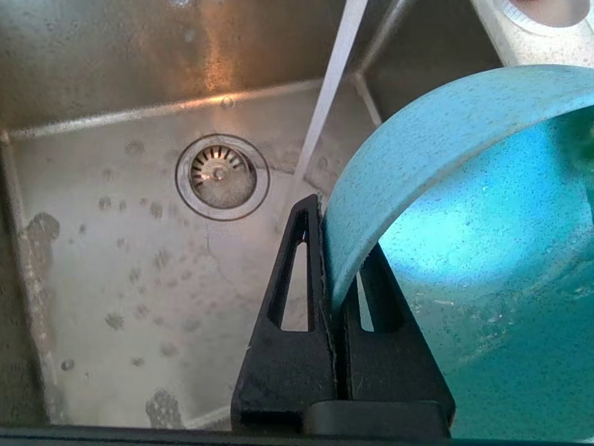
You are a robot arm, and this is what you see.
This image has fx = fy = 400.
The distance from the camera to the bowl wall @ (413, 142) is ten centimetres.
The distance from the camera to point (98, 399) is forty-two centimetres.
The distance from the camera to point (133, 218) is forty-nine centimetres.
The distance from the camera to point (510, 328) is sixteen centimetres.
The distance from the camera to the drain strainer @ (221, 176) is fifty-four centimetres.
